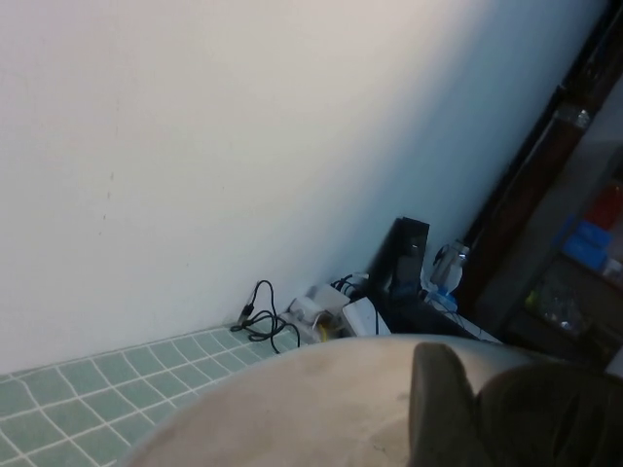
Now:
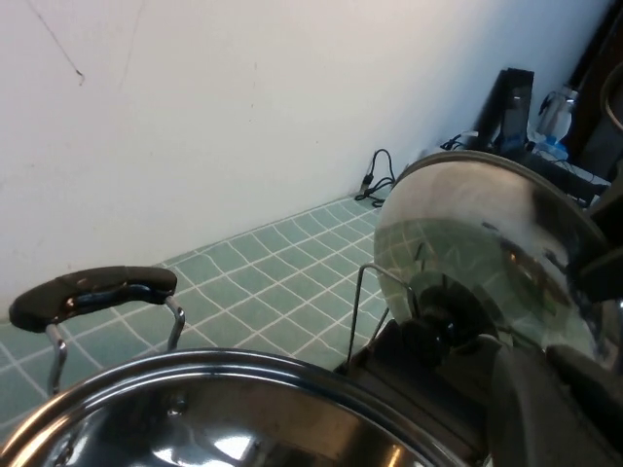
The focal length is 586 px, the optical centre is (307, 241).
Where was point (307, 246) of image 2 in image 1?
[157, 380]
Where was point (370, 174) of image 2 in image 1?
[250, 305]
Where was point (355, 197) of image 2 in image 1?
[231, 328]
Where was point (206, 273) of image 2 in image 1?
[15, 405]
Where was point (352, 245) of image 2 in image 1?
[212, 383]
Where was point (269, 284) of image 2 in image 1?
[94, 425]
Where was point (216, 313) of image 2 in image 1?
[11, 458]
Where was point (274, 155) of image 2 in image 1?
[128, 274]
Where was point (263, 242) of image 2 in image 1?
[103, 372]
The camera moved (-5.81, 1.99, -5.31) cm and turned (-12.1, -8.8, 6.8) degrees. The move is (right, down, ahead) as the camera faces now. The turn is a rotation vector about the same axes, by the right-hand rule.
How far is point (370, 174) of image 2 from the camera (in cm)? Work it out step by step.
Match in image 1: (250, 305)
Lens distortion: small
With the camera's turn undone = (250, 305) rotated by (12.1, 8.8, -6.8) degrees = (341, 182)
Parallax in x = 341 - 370 = -29 px
Pixels from centre = 341 - 307 = 34 px
Depth = (focal length · move right - pixels from centre · move ahead) / parallax = (586 · (-5.81) - 34 · (-5.31)) / (-29) = (-3404.66 - (-180.54)) / (-29) = -3224.12 / (-29) = 111.2 cm
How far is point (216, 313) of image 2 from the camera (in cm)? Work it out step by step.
Match in image 1: (11, 458)
Lens distortion: small
With the camera's turn undone = (11, 458) rotated by (12.1, 8.8, -6.8) degrees = (147, 342)
Parallax in x = 147 - 216 = -69 px
Pixels from centre = 147 - 307 = -160 px
Depth = (focal length · move right - pixels from centre · move ahead) / parallax = (586 · (-5.81) - (-160) · (-5.31)) / (-69) = (-3404.66 - 849.6) / (-69) = -4254.26 / (-69) = 61.7 cm
